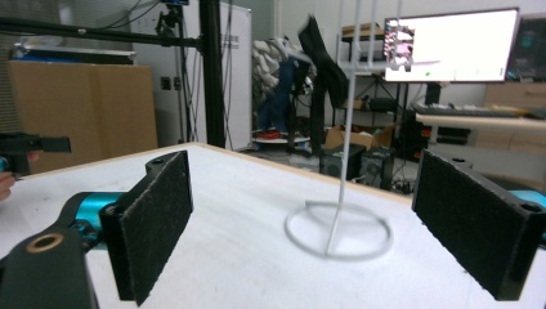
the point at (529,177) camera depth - 151 centimeters
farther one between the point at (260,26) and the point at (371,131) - The point at (260,26)
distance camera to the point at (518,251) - 6 centimeters
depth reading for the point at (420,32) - 150 centimeters
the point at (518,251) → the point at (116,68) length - 226 centimeters
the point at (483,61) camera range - 141 centimeters
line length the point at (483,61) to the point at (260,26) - 254 centimeters
